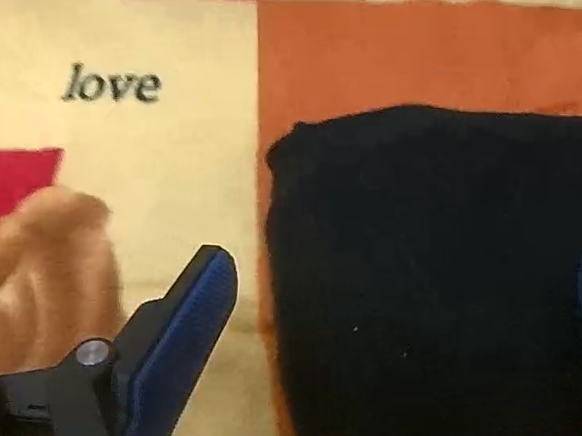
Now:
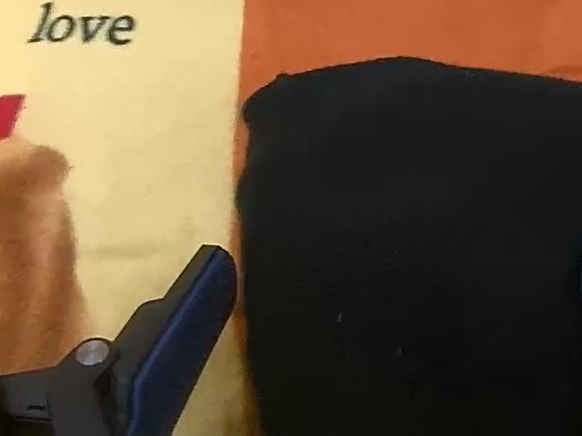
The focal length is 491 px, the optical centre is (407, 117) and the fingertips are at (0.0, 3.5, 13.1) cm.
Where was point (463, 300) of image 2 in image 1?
[461, 312]
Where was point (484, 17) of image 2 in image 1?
[476, 63]
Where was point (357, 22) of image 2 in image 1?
[362, 74]
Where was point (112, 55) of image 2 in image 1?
[141, 111]
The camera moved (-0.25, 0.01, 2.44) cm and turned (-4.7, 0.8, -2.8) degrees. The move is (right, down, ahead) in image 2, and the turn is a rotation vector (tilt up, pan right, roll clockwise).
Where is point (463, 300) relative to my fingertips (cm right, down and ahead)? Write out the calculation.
Match in image 1: (461, 312)
Lens distortion: too large to triangulate
Depth by eye ~ 10.9 cm
Right of the camera ~ 1.3 cm
Down from the camera ~ 4.3 cm
Offset = (right, down, depth) - fingertips = (1.3, 4.3, 10.9) - (0.0, 3.5, 13.1) = (1.3, 0.8, -2.2) cm
Would closing now pinch that exact spot? yes
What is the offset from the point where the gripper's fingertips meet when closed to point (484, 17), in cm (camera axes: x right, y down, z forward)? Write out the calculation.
Match in image 1: (476, 63)
Lens distortion: too large to triangulate
Depth by eye ~ 23.2 cm
Right of the camera = (x - centre x) * depth / focal length = (484 - 407) * 23.2 / 491 = 3.6 cm
Down from the camera = (y - centre y) * depth / focal length = (17 - 117) * 23.2 / 491 = -4.7 cm
Offset = (right, down, depth) - fingertips = (3.6, -4.7, 23.2) - (0.0, 3.5, 13.1) = (3.6, -8.2, 10.1) cm
Would closing now pinch that exact spot? no
